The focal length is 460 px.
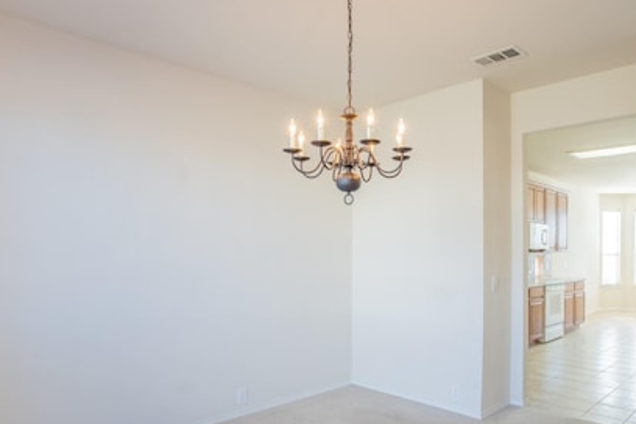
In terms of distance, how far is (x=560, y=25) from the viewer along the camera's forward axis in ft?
9.79

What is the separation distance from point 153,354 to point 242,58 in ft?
7.66

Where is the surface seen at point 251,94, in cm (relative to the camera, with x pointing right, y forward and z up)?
(-56, 428, 102)

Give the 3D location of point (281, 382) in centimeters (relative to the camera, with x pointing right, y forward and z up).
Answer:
(-33, 426, -160)

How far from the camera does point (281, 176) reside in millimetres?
4424

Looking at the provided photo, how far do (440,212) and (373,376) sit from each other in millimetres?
1841

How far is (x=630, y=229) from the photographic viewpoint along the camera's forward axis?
10.2 m

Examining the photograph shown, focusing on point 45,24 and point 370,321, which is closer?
point 45,24

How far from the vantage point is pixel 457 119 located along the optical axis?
4.10 meters

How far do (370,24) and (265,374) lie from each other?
9.83 ft

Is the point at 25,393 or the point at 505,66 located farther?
the point at 505,66

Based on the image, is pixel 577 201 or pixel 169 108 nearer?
pixel 169 108

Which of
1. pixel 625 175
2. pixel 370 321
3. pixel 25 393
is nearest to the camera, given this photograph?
pixel 25 393

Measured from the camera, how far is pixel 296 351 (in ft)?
14.4

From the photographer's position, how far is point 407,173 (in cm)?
447

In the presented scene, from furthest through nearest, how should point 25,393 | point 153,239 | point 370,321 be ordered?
point 370,321
point 153,239
point 25,393

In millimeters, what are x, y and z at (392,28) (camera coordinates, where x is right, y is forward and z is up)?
(501, 3133, 1190)

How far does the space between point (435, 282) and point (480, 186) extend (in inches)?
37.8

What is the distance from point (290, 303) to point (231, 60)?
7.08ft

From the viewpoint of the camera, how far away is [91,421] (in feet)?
10.6

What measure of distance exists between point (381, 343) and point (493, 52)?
9.33 ft

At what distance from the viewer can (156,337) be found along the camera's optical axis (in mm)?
3567

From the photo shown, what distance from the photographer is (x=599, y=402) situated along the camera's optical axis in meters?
4.03
